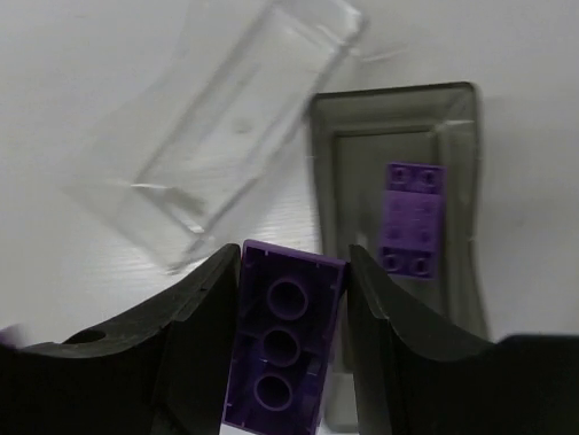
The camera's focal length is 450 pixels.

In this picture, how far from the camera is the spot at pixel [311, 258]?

Roughly 12.4 cm

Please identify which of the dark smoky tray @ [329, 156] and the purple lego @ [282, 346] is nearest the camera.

The purple lego

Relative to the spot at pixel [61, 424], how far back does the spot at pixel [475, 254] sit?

Roughly 21.5 cm

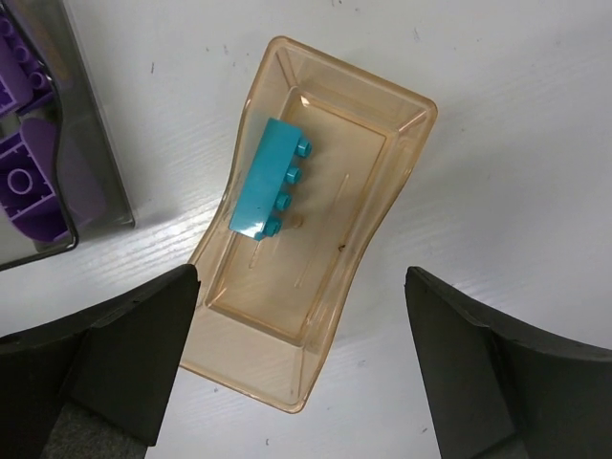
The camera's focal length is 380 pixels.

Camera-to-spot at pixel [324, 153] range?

Roughly 22.8 cm

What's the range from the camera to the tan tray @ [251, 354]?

Roughly 22.9 cm

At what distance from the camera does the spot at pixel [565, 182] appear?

Roughly 22.5 cm

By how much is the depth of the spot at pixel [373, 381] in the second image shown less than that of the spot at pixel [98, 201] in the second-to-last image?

6.3 cm

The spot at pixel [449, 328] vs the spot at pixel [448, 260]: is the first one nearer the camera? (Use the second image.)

Yes

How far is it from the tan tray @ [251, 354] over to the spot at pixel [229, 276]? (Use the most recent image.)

Roughly 5.0 cm

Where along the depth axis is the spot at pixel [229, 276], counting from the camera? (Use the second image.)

Roughly 23.9 cm

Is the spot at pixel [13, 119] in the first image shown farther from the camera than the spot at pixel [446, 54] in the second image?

Yes

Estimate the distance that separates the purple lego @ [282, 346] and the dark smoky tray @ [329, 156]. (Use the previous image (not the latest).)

Roughly 16.3 cm

